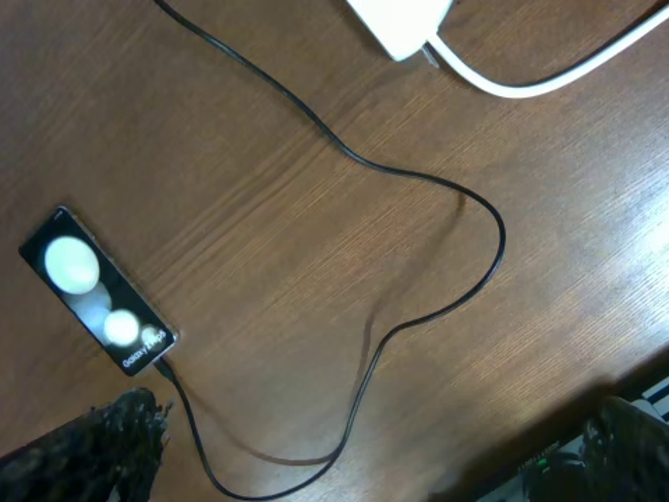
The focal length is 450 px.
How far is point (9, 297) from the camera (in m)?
0.450
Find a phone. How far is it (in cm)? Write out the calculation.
Position in the image: (63, 253)
Edges: (40, 227), (156, 358)
Size in the image = sqrt((156 - 40)**2 + (358 - 227)**2) = 175 px
Physical size ~ 16.5 cm
Depth = focal length * physical size / size in the image = 450 * 16.5 / 175 = 42.4 cm
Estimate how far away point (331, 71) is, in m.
0.369
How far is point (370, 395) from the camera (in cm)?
42.0
